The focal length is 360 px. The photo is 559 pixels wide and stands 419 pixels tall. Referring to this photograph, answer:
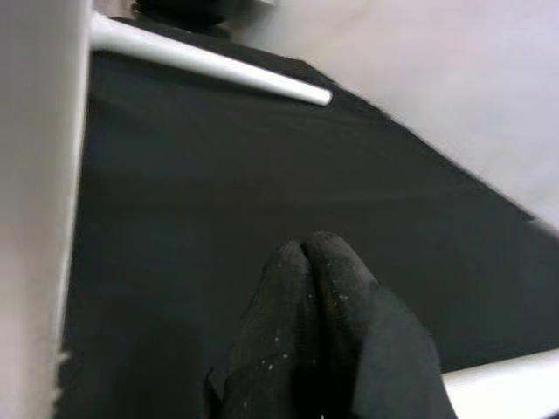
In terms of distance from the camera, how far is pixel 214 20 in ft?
3.051

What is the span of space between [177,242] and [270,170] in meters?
0.164

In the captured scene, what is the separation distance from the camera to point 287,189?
1.173ft

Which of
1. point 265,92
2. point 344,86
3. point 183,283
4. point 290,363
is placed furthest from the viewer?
point 344,86

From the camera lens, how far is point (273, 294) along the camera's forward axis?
6.9 centimetres

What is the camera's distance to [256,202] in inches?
12.47

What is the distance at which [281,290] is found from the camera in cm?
7.0

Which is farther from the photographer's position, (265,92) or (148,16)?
(148,16)

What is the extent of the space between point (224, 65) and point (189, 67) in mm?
52

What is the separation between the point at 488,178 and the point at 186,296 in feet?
1.950

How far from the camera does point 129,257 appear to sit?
0.693 ft

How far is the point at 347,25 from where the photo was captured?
2.606ft

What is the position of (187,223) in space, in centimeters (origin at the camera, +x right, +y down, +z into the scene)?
(-6.9, 1.1, 25.6)

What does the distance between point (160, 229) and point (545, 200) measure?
0.591 m

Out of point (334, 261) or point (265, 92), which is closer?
point (334, 261)

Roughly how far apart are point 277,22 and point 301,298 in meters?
0.984

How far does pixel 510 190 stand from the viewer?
0.593 m

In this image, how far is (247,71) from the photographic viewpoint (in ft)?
1.675

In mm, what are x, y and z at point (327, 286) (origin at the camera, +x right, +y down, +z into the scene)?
(9, 16, 71)

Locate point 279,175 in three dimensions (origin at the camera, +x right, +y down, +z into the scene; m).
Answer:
(-0.004, -0.035, 0.376)

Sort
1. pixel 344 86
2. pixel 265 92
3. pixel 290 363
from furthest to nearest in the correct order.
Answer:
1. pixel 344 86
2. pixel 265 92
3. pixel 290 363
